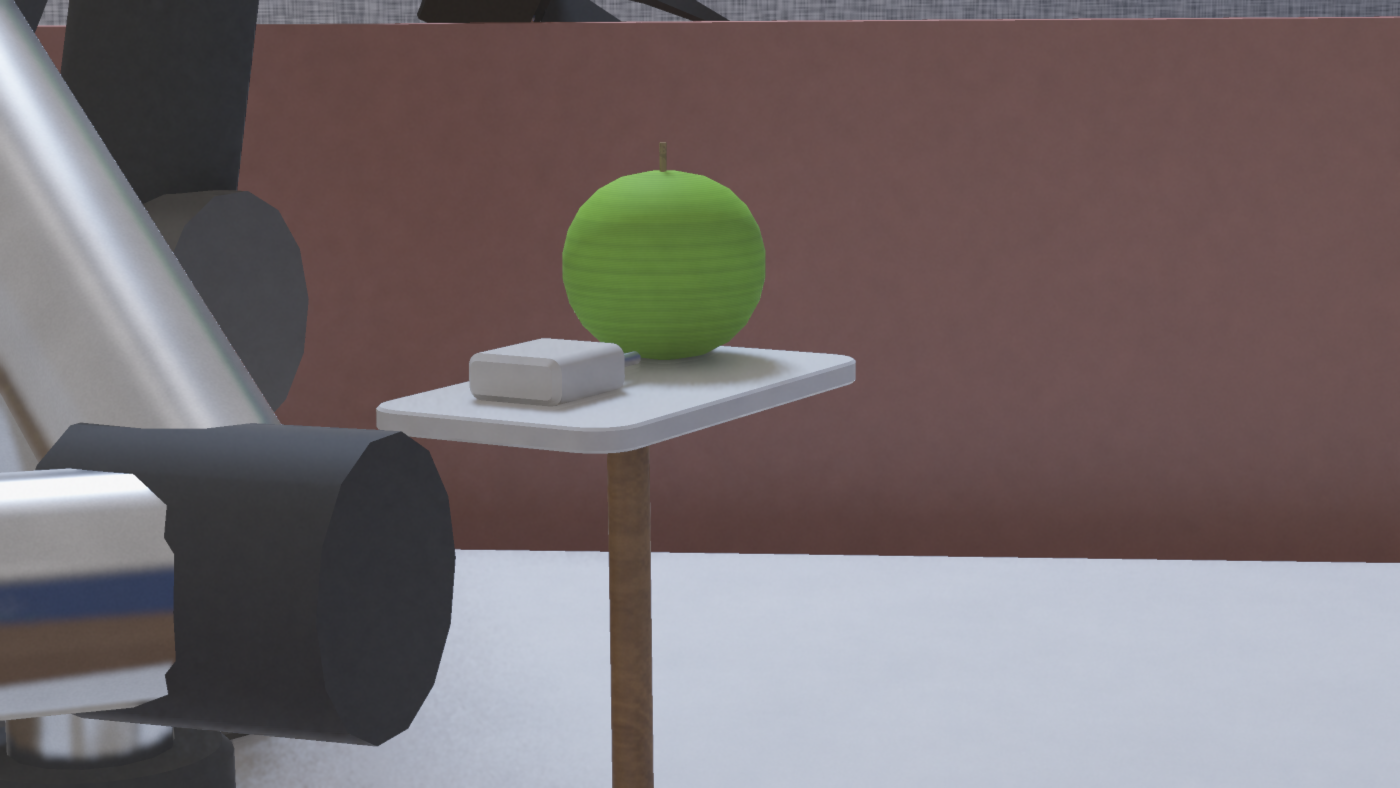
(1) Camera-to-charger at 548,371 range? No need to be exact.
Solution: 0.9 metres
(2) Looking at this photo, what's the depth of the surface at 504,523? No need to be exact.
Solution: 1.6 metres
(3) From where this photo was taken, how far away is the surface at 649,555? No need to be exact.
Solution: 1.0 metres
(4) The surface at 307,136 is how far from the camera? No need to be exact.
Solution: 1.6 metres
(5) i need the depth for the surface at 902,220
No need to be exact.
Solution: 1.5 metres
(6) How far does the surface at 1341,171 lie from the point of view of this shot? No need to be exact.
Solution: 1.5 metres
(7) Order the surface at 617,615 and the surface at 1379,581 by distance to the camera: which is closest?
Solution: The surface at 617,615
